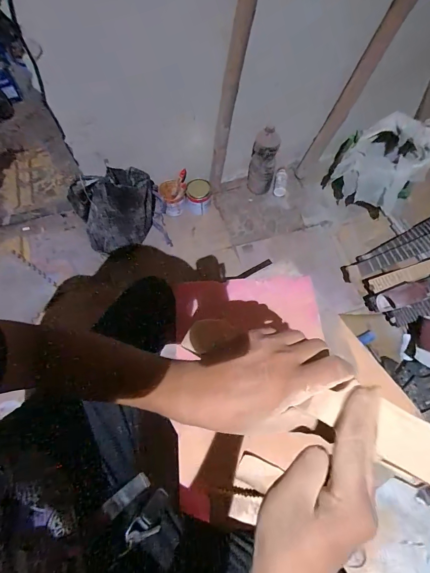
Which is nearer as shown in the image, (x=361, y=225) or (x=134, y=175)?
(x=134, y=175)

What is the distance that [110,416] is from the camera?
1.784 ft

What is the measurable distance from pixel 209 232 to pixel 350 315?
629 mm

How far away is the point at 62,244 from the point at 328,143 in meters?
1.172

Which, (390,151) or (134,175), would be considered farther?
(390,151)

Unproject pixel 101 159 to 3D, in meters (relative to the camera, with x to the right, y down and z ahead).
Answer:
(-0.408, -0.455, 1.163)

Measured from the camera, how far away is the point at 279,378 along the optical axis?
27.5 centimetres

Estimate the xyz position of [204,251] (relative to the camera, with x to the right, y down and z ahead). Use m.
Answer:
(-0.041, -0.143, 1.317)

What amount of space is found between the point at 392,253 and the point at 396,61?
2.267ft

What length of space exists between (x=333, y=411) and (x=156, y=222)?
3.911ft

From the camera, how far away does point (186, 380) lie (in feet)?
0.973

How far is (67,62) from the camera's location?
86.1 cm

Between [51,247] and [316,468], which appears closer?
[316,468]

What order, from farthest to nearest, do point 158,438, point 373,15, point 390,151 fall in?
point 390,151 → point 373,15 → point 158,438

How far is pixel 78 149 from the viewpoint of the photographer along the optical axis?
112.1cm

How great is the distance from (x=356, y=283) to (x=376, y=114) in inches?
29.83

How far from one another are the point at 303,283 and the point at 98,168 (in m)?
0.878

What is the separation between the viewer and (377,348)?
1.132 meters

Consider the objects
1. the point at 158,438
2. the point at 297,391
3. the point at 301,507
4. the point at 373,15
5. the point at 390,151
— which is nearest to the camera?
the point at 301,507

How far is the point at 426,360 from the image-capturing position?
102.7 centimetres

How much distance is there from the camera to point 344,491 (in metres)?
0.226

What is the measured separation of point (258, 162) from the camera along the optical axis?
125.7cm

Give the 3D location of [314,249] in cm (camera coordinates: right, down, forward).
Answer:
(40.3, -15.0, 132.4)
